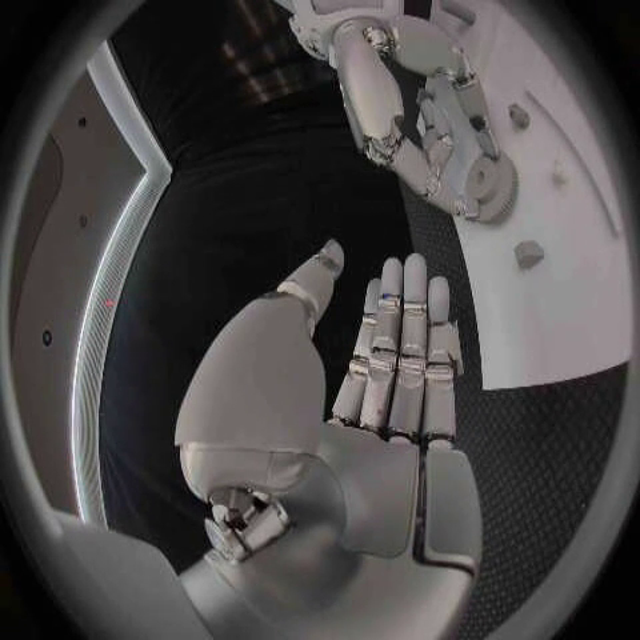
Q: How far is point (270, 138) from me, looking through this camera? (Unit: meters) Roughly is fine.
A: 1.10 meters
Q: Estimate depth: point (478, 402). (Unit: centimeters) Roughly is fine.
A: 15 centimeters
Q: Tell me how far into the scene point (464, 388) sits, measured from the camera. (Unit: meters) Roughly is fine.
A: 0.18 meters
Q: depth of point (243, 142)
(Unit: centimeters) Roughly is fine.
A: 111 centimeters
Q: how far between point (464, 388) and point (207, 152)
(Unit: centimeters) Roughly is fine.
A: 188 centimeters
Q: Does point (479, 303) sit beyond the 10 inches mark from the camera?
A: No
